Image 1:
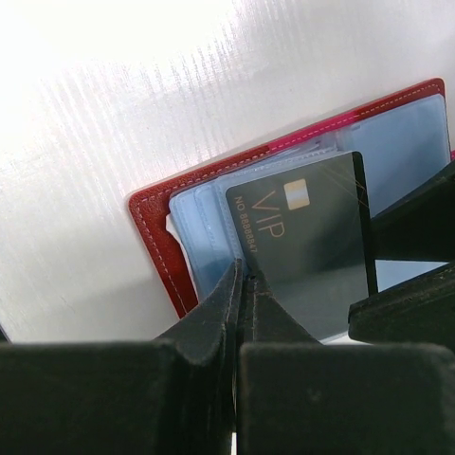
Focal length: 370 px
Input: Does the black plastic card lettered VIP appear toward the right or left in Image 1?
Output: right
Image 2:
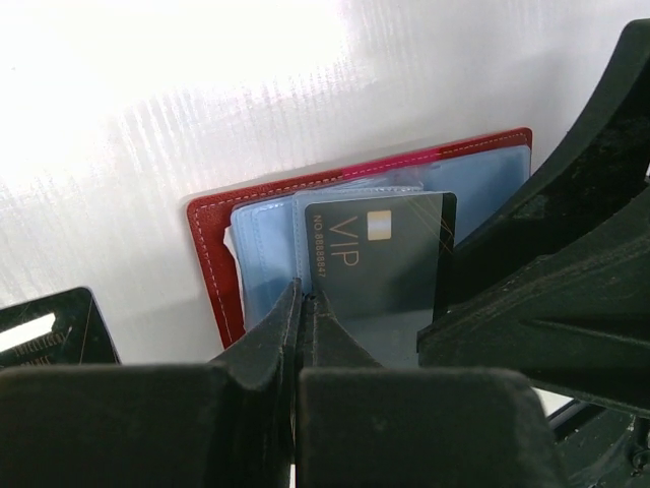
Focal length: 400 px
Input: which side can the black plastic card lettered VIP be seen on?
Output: left
